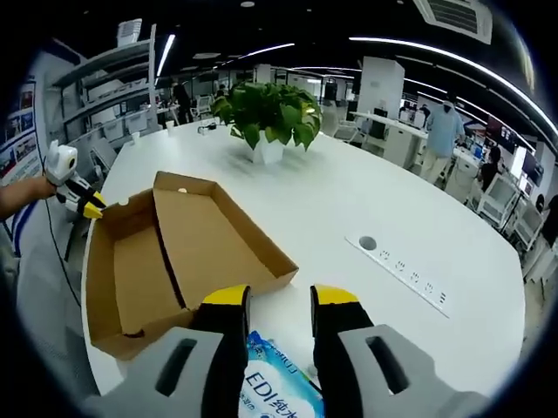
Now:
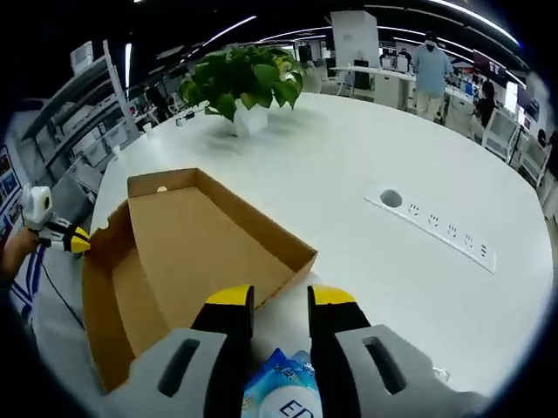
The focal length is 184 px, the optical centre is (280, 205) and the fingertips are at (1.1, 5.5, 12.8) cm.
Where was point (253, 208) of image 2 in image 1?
[256, 226]
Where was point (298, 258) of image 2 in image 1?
[282, 270]
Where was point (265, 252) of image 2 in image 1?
[257, 261]
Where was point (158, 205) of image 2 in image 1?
[179, 202]
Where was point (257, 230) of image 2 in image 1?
[255, 243]
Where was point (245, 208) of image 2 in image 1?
[250, 225]
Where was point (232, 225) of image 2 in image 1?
[235, 235]
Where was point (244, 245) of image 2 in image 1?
[243, 252]
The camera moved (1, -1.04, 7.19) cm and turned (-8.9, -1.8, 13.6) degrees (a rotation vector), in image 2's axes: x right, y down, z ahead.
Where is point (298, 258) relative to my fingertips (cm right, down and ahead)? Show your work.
Match in image 1: (282, 270)
Lens distortion: small
Corrected for the turn = (282, 270) rotated by (8.9, 1.8, -13.6) degrees = (299, 237)
Shift in y = 237 - 258 = -21 px
Pixels from centre = 237 - 205 = 32 px
Depth = (focal length * move down - pixels from centre * move ahead) / shift = (184 * (-1.04) - 32 * 7.19) / (-21) = (-191.36 - 230.08) / (-21) = -421.44 / (-21) = 20.1 cm
Right of the camera: about 2.1 cm
Down from the camera: about 5.9 cm
Offset = (right, down, depth) - fingertips = (2.1, 5.9, 20.1) - (1.1, 5.5, 12.8) = (1.0, 0.4, 7.3) cm
Between the fingers? no
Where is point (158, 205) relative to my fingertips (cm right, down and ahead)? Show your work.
Match in image 1: (179, 202)
Lens distortion: too large to triangulate
Depth: about 26.2 cm
Right of the camera: about -20.6 cm
Down from the camera: about -0.1 cm
Offset = (right, down, depth) - fingertips = (-20.6, -0.1, 26.2) - (1.1, 5.5, 12.8) = (-21.7, -5.6, 13.4) cm
Between the fingers? no
